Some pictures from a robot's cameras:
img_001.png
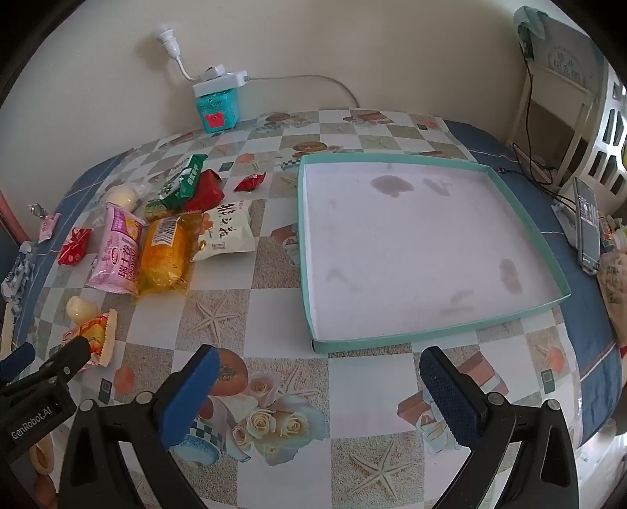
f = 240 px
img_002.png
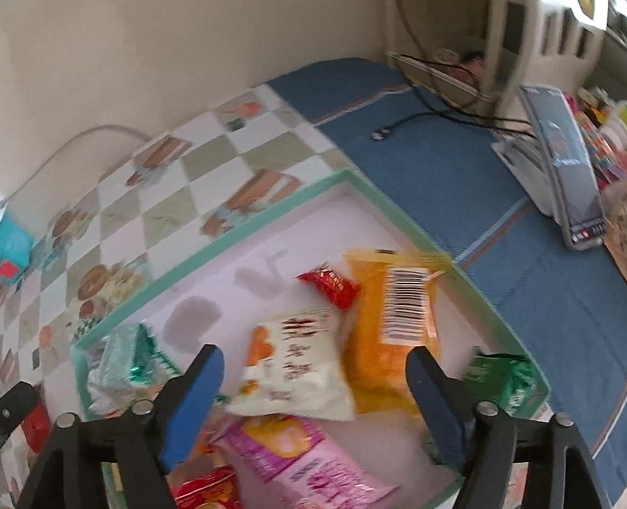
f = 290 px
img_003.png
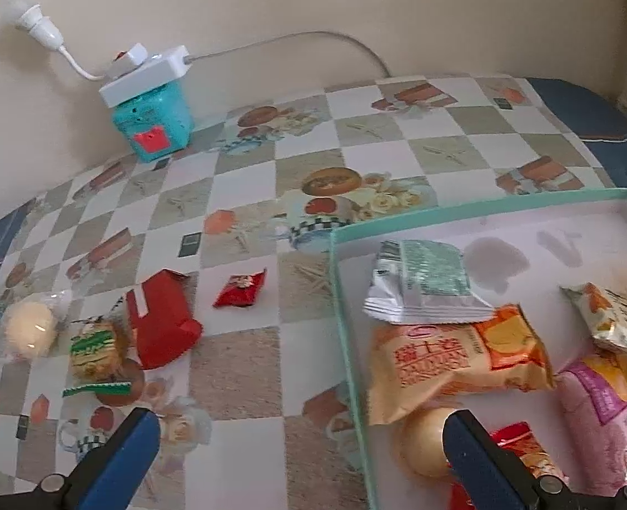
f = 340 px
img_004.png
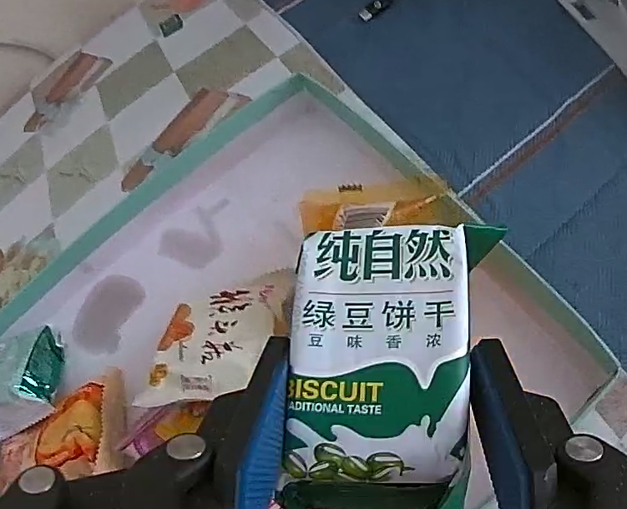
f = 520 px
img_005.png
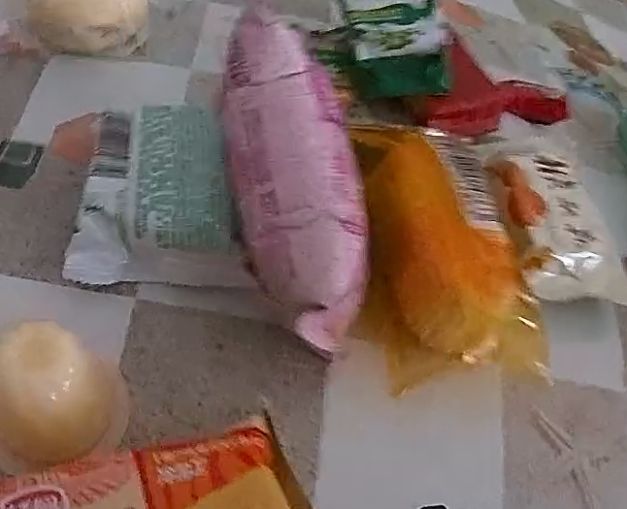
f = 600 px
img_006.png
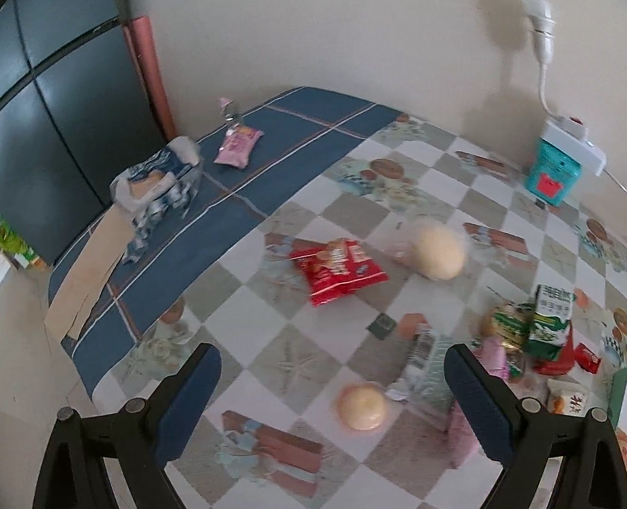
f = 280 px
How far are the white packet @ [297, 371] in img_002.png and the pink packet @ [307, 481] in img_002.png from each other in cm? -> approximately 6.2 cm
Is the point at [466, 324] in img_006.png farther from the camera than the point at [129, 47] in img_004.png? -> no
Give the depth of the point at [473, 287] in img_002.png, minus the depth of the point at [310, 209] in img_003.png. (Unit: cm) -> -11.6 cm
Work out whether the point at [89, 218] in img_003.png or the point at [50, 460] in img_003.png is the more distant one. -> the point at [89, 218] in img_003.png
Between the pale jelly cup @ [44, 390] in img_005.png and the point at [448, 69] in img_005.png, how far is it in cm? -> approximately 19.9 cm
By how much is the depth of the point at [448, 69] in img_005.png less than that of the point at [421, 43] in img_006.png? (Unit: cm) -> 13.0 cm
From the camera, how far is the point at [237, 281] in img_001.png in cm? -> approximately 21.4 cm
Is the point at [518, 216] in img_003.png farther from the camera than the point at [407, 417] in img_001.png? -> yes
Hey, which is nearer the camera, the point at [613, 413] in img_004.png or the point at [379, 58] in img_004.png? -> the point at [613, 413] in img_004.png
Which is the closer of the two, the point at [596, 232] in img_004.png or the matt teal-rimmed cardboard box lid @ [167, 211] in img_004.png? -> the point at [596, 232] in img_004.png
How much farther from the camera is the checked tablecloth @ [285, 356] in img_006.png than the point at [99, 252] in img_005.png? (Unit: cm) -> 6.2 cm
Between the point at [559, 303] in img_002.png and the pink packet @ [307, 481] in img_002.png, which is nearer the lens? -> the pink packet @ [307, 481] in img_002.png
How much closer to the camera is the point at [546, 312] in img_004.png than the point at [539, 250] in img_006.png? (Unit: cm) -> 8.9 cm
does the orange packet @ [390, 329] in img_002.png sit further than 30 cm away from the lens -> no
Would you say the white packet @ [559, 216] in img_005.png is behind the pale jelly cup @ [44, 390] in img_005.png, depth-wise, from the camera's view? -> yes
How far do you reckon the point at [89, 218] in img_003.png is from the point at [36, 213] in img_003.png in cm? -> approximately 18.8 cm
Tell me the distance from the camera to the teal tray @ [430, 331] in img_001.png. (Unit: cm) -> approximately 16.1 cm
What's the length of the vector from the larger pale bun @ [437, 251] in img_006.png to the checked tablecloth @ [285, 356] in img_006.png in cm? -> approximately 17.5 cm
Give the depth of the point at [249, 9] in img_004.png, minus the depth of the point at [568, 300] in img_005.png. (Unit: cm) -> 14.3 cm
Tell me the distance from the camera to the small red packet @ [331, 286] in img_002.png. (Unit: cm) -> approximately 19.8 cm
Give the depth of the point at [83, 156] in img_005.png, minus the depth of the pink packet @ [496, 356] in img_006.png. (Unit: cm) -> 6.2 cm
